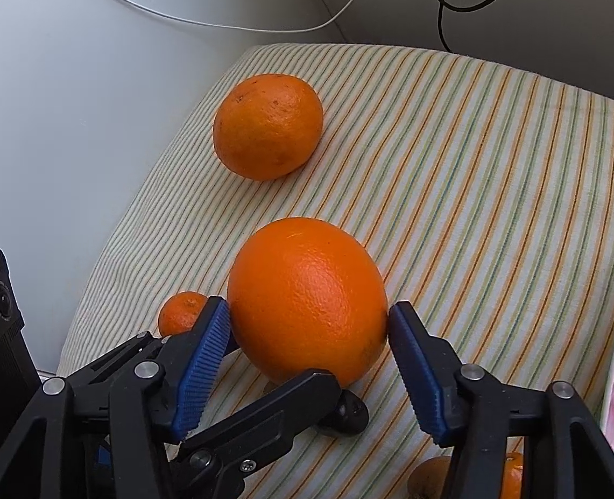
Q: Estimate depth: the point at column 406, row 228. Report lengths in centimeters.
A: 15.2 cm
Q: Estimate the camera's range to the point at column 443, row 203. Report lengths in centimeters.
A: 14.7 cm
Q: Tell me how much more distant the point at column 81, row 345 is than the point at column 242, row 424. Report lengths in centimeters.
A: 16.9 cm
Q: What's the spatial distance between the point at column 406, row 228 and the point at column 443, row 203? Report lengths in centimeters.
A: 2.2 cm
